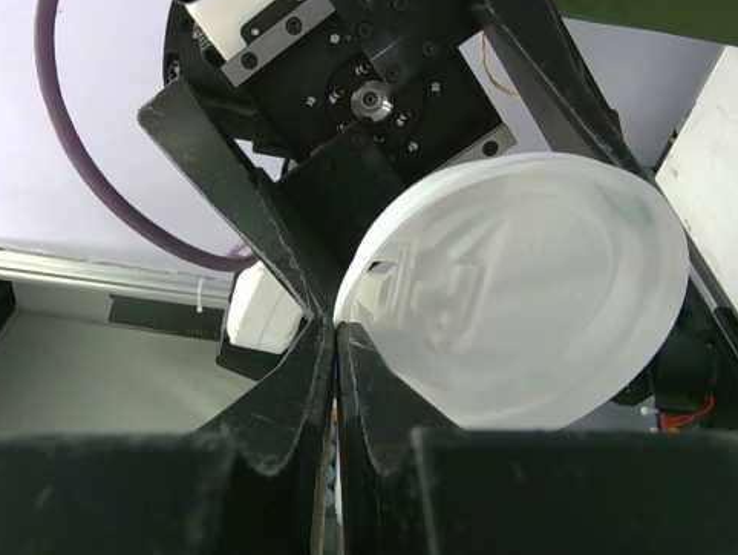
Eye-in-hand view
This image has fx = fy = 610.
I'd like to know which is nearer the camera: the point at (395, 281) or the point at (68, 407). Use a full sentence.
Comparing the point at (395, 281) with the point at (68, 407), the nearer to the camera is the point at (395, 281).
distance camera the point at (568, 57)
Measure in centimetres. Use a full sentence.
In this image, the depth of the point at (568, 57) is roughly 16.8 cm.
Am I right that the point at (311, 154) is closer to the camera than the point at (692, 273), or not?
Yes.
